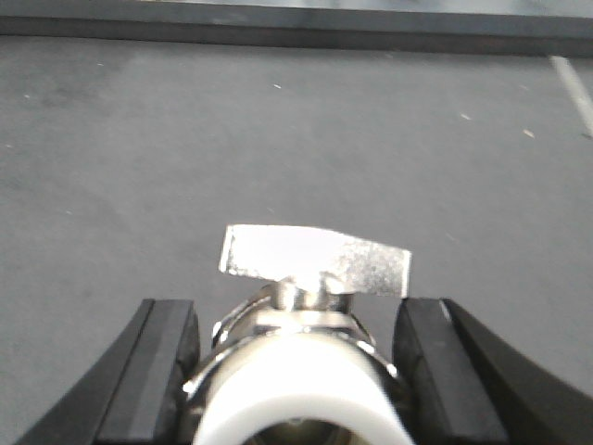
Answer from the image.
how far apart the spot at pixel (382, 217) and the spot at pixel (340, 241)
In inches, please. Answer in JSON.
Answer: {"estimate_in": 19.6}
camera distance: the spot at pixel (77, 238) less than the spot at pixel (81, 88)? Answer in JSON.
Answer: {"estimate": true}
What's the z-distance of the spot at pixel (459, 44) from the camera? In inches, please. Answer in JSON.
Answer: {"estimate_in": 34.2}
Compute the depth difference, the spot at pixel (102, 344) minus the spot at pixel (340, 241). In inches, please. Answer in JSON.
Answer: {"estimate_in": 14.2}
